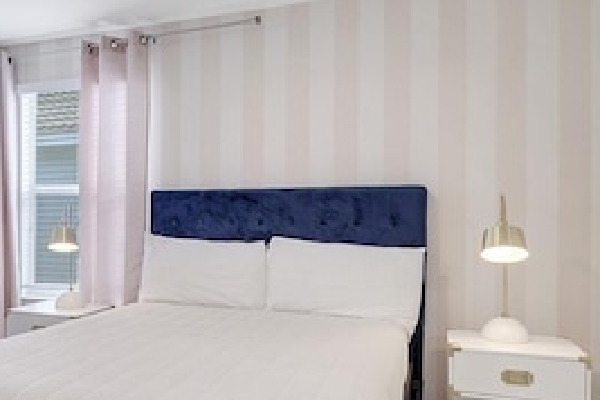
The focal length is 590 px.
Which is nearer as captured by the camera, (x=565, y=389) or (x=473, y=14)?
(x=565, y=389)

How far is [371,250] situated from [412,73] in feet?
3.30

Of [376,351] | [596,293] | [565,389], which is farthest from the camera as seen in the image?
[596,293]

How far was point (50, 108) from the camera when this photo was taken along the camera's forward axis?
4005 millimetres

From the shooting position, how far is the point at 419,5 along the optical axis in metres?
3.48

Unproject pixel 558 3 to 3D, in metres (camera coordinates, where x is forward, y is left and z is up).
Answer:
(3.37, -1.19, 0.96)

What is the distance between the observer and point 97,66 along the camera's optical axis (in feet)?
12.2

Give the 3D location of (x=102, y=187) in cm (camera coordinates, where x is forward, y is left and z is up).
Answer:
(364, 129, 8)

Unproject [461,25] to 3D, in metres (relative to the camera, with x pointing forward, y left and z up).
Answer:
(3.44, -0.78, 0.90)

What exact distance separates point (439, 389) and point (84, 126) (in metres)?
2.61

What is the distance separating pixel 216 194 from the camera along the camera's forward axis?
3.52 metres

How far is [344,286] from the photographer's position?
308 cm

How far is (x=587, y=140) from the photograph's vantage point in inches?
131

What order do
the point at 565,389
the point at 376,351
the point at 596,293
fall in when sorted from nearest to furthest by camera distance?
the point at 376,351
the point at 565,389
the point at 596,293

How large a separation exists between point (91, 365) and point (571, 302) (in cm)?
247

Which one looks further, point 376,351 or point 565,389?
point 565,389

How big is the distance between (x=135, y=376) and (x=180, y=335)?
65 cm

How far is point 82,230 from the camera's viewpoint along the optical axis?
12.0 feet

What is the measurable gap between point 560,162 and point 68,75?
298 centimetres

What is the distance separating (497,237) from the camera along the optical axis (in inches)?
114

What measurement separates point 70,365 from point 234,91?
228cm

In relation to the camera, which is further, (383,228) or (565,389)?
(383,228)

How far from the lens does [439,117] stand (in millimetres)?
3441
